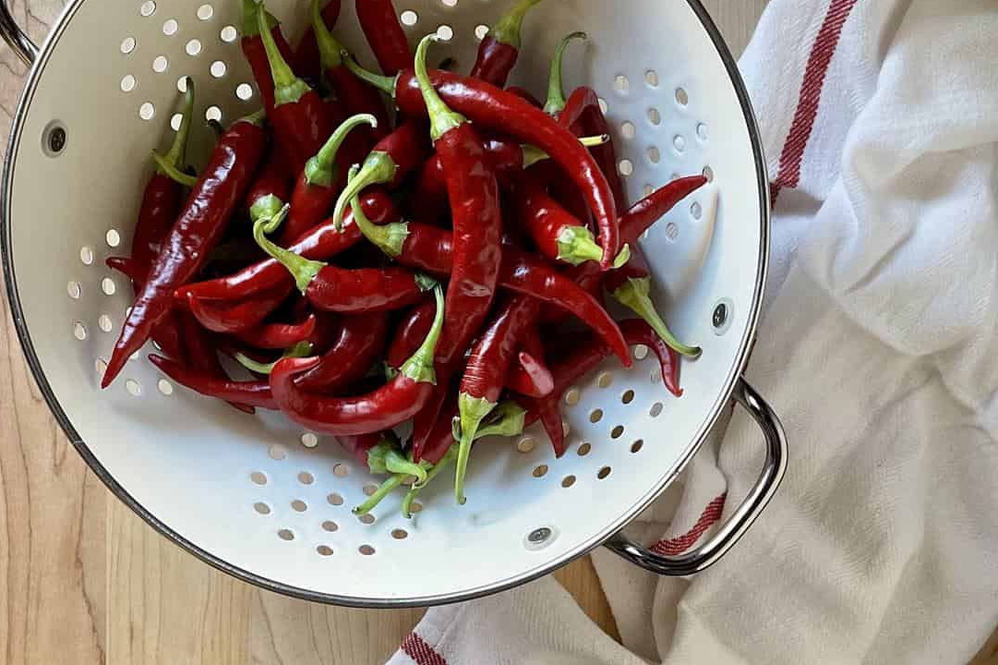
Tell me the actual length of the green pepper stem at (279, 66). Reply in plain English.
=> Judging from the image, the green pepper stem at (279, 66) is about 38 mm long.
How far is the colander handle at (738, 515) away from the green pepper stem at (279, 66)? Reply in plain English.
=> Between the colander handle at (738, 515) and the green pepper stem at (279, 66), the distance is 223 mm.
